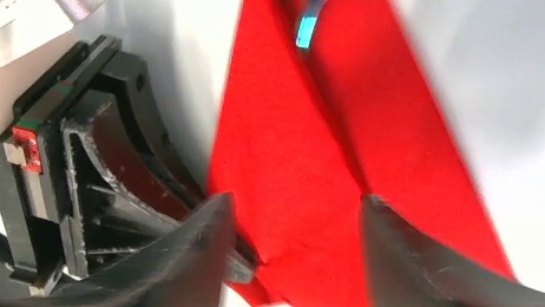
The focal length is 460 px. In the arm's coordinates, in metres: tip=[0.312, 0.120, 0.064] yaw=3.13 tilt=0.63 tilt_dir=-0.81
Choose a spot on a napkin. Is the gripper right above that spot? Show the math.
Napkin: at (330, 183)
Spot straight below the gripper: (350, 132)
Gap right in the picture ≈ -0.007 m
Gap up in the picture ≈ -0.025 m
Picture right, in the arm's axes = (cos(yaw), sin(yaw)) = (cos(3.13), sin(3.13)) = (-1.000, 0.012)
Picture up, in the arm's axes = (-sin(yaw), cos(yaw)) = (-0.012, -1.000)
Move = gap right * picture right + gap up * picture up = -0.007 * (-1.000, 0.012) + (-0.025) * (-0.012, -1.000) = (0.007, 0.025) m
New position = tip + move = (0.312, 0.120) + (0.007, 0.025) = (0.319, 0.145) m
Length of the move = sqrt(0.007^2 + 0.025^2) = 0.026 m
Lined up (within 0.02 m)? 0.026 >= 0.02, so no
